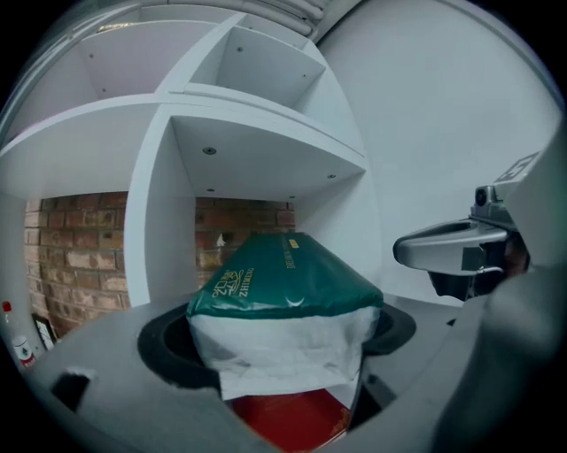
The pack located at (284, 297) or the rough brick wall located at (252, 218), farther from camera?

The rough brick wall.

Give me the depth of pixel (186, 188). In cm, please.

17.2 centimeters or so.

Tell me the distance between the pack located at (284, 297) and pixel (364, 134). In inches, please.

Roughly 11.1 inches.

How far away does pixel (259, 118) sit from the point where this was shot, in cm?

I'd estimate 10.6 centimeters.

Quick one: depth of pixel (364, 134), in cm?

Roughly 19.4 centimeters from the viewpoint.

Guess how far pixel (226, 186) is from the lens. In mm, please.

About 226 millimeters from the camera.

